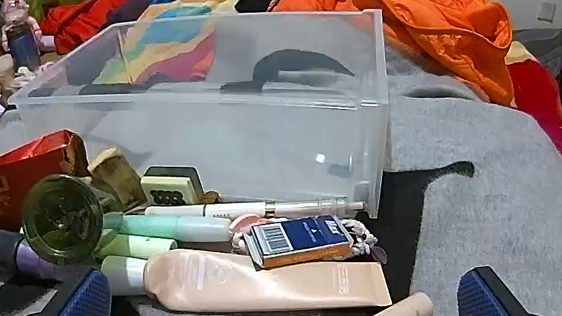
[request] If the picture were rotated 90 degrees to the left, would the black-and-purple tube seen at (11, 251) sit below or above the beige tube seen at (263, 281)?
[reply] below
[request] To slide the green jar seen at (64, 220) toward the blue pack seen at (300, 241), which way should I push it, left or right, from the camera's view?
[reply] right
[request] Viewing this image upside down (turned, not mirrored), which side of the blue pack seen at (300, 241) is the black-and-purple tube seen at (11, 251) on, right or left?
[reply] right
[request] If the robot visits the beige tube seen at (263, 281) first and then the green jar seen at (64, 220), which way does it travel between them, left or right?
[reply] left
